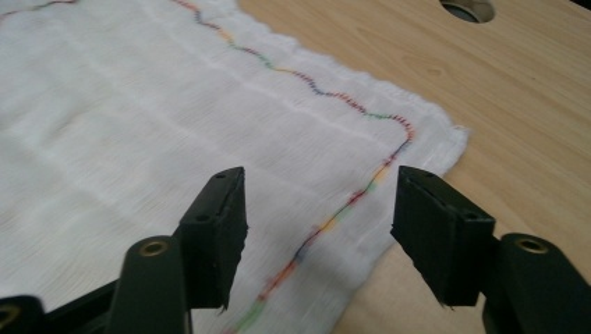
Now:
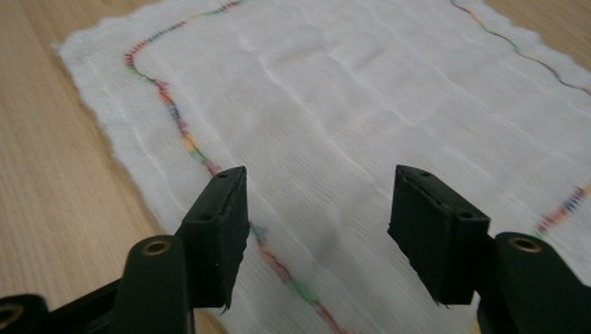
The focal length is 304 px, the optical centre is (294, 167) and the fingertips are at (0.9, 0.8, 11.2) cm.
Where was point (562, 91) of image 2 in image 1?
[315, 103]
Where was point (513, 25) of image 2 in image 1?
[271, 33]
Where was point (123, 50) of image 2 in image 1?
out of view
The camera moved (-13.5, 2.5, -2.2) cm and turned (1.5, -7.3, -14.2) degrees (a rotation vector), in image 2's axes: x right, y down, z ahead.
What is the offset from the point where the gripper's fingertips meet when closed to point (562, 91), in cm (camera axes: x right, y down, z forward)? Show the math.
Same point in image 1: (315, 103)
Lens distortion: small
Corrected for the turn = (315, 103) rotated by (-1.5, 7.3, 14.2) degrees = (368, 122)
Shift in x = 368 - 562 = -194 px
Pixels from centre = 368 - 294 = 74 px
Depth = (focal length * move right - pixels from centre * move ahead) / shift = (304 * (-13.5) - 74 * (-2.2)) / (-194) = (-4104 - (-162.8)) / (-194) = -3941.2 / (-194) = 20.3 cm
Right of the camera: about 18.1 cm
Down from the camera: about -5.2 cm
From the fingertips = (right, down, depth) - fingertips = (18.1, -5.2, 20.3) - (0.9, 0.8, 11.2) = (17.2, -6.0, 9.1) cm
Between the fingers? no
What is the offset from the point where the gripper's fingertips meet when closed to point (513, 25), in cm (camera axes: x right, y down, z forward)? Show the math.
Same point in image 1: (271, 33)
Lens distortion: small
Corrected for the turn = (271, 33) rotated by (-1.5, 7.3, 14.2) degrees = (342, 45)
Shift in x = 342 - 513 = -171 px
Pixels from centre = 342 - 294 = 48 px
Depth = (focal length * move right - pixels from centre * move ahead) / shift = (304 * (-13.5) - 48 * (-2.2)) / (-171) = (-4104 - (-105.6)) / (-171) = -3998.4 / (-171) = 23.4 cm
Right of the camera: about 17.1 cm
Down from the camera: about -11.1 cm
From the fingertips = (right, down, depth) - fingertips = (17.1, -11.1, 23.4) - (0.9, 0.8, 11.2) = (16.2, -11.9, 12.2) cm
Between the fingers? no
